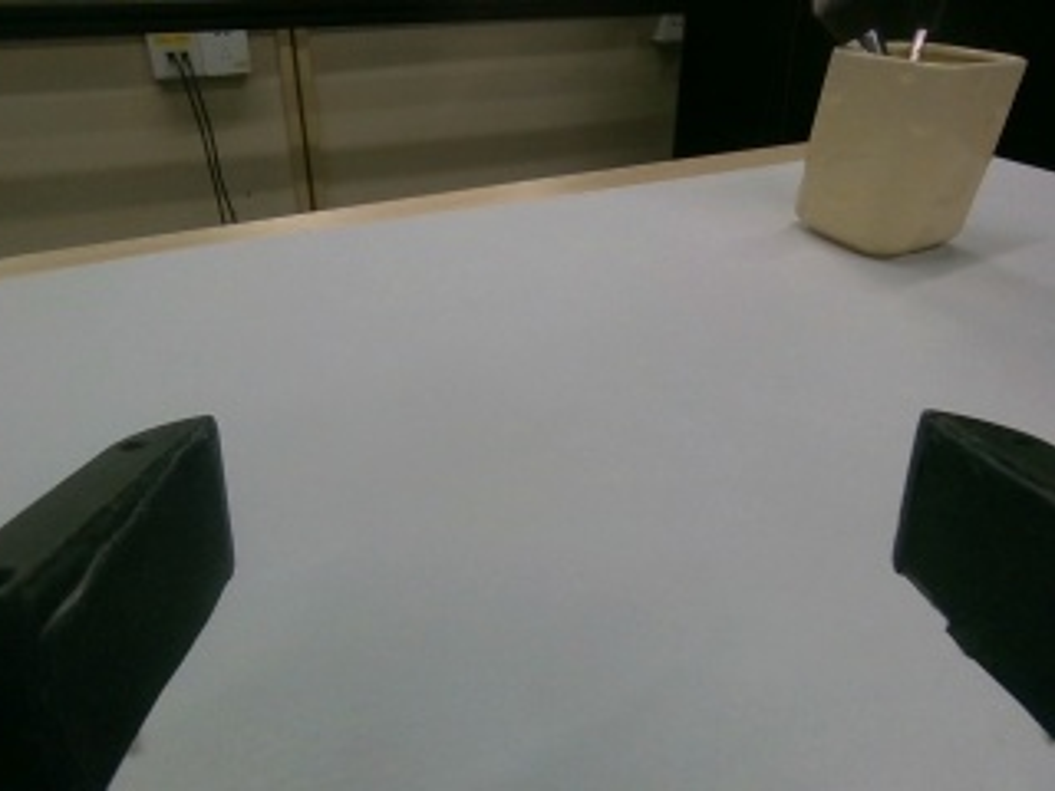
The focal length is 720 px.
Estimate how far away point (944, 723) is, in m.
0.184
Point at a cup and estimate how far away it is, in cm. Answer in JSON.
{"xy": [904, 146], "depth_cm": 39.3}
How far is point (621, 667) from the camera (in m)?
0.197
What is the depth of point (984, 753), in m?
0.178
